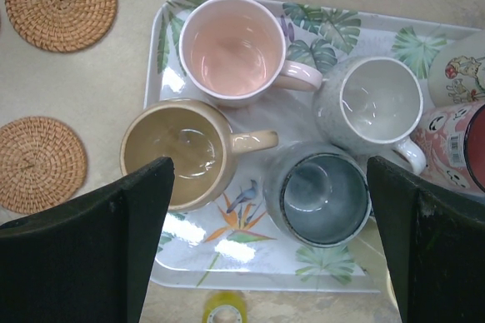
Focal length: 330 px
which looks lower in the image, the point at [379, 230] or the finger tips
the point at [379, 230]
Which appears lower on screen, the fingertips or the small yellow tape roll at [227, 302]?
the small yellow tape roll at [227, 302]
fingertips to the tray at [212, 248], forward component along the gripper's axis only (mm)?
37 millimetres
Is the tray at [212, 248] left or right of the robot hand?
left
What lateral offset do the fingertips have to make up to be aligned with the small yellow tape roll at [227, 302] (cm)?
left: 4.6 centimetres
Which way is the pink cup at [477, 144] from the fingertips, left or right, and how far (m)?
right: 0.216 metres
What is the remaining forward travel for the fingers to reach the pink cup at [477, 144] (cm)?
11.8 centimetres
